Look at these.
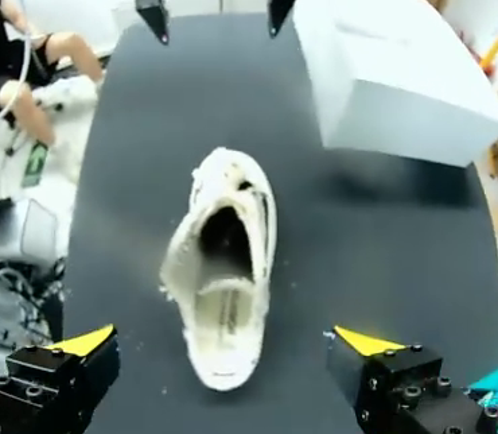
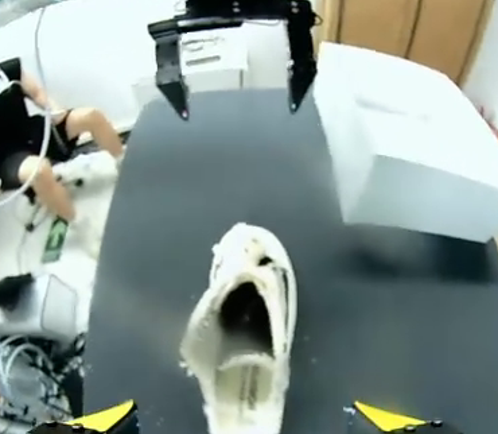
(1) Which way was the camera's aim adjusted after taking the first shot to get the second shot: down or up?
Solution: Up.
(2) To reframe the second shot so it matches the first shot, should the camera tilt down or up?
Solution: Down.
